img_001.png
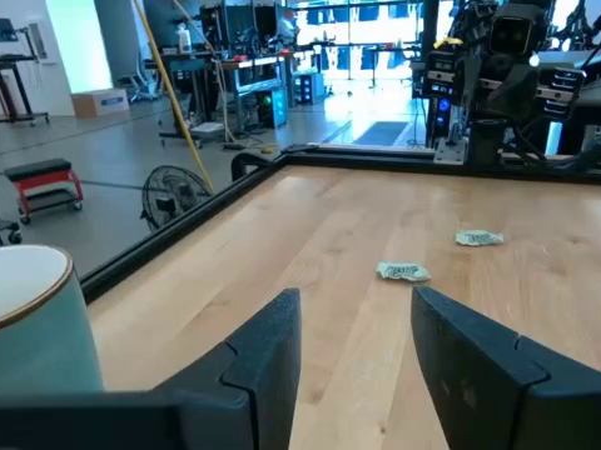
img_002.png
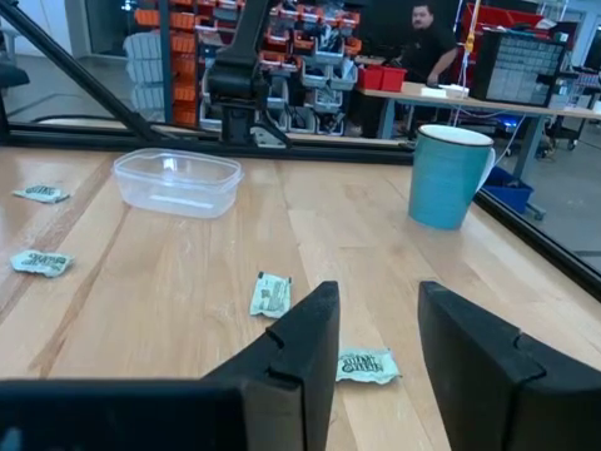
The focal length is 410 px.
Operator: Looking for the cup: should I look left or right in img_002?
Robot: right
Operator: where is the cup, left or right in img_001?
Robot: left
